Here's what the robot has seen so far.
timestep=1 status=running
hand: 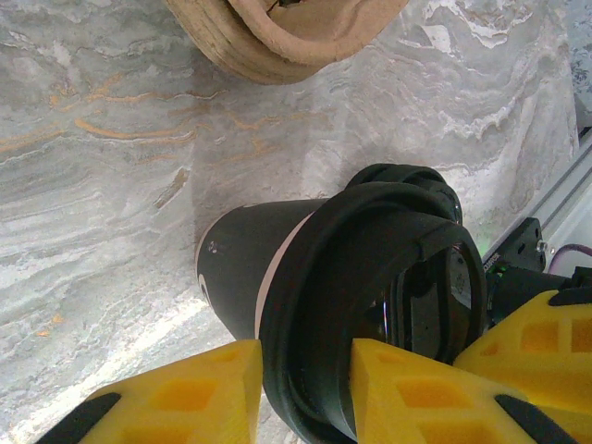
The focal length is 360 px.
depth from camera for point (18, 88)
Point (18, 88) is at a depth of 14.4 centimetres.
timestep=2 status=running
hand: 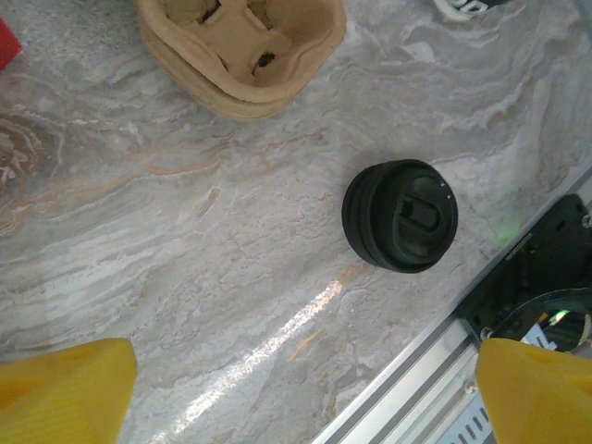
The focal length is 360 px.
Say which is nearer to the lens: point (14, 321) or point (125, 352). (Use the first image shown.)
Point (14, 321) and point (125, 352) differ in depth, and the closer of them is point (14, 321).
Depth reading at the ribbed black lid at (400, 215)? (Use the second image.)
Seen from the camera, the ribbed black lid at (400, 215) lies at a depth of 26.3 centimetres.
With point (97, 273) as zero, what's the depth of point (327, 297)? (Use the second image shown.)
Behind point (97, 273), at a greater camera distance, sits point (327, 297), by 5.5 centimetres.
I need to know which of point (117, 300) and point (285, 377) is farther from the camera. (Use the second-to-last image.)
Given point (117, 300) and point (285, 377), the farther one from the lens is point (117, 300).
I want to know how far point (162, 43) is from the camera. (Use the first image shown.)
The depth of point (162, 43) is 17.2 centimetres.
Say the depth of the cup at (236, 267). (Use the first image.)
Judging by eye, the cup at (236, 267) is 13.7 centimetres from the camera.
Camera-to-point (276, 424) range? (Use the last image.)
The distance between the lens and point (276, 424) is 27.4 centimetres.
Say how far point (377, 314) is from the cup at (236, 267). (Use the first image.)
The distance separating point (377, 314) and the cup at (236, 267) is roughly 6.3 centimetres.
